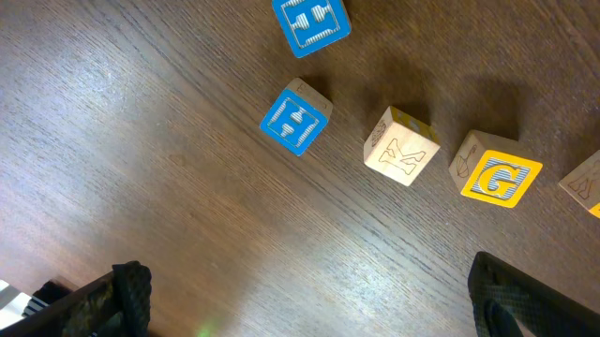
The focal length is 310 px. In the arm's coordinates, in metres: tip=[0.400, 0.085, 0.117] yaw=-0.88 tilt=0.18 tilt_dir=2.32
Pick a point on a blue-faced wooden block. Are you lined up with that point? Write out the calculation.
Blue-faced wooden block: at (296, 118)
Where the gripper would land: (333, 137)
Error right in the picture ≈ -0.018 m
Error up in the picture ≈ 0.022 m
Picture right, in the arm's axes = (cos(yaw), sin(yaw)) = (cos(-0.88), sin(-0.88)) = (0.637, -0.771)
Picture up, in the arm's axes = (-sin(yaw), cos(yaw)) = (0.771, 0.637)
Move = error right * picture right + error up * picture up = -0.018 * (0.637, -0.771) + 0.022 * (0.771, 0.637) = (0.005, 0.028) m
Target = tip + move = (0.400, 0.085) + (0.005, 0.028) = (0.405, 0.113) m
Distance to move = sqrt(0.005^2 + 0.028^2) = 0.028 m
Lined up (within 0.02 m)? 0.028 >= 0.02, so no
